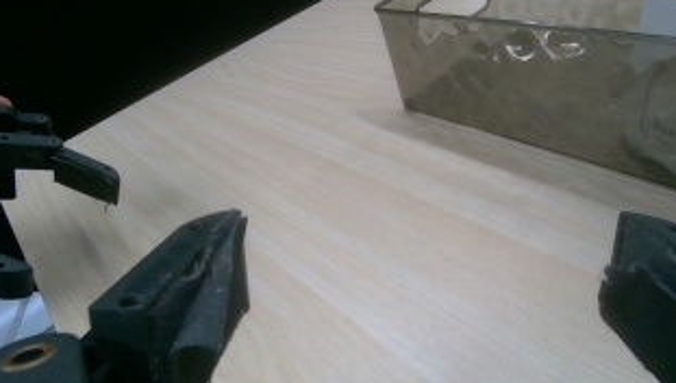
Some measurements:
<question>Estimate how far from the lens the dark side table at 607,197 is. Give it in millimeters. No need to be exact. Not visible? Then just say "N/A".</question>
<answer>N/A</answer>
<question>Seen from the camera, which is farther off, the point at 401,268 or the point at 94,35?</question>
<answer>point at 94,35</answer>
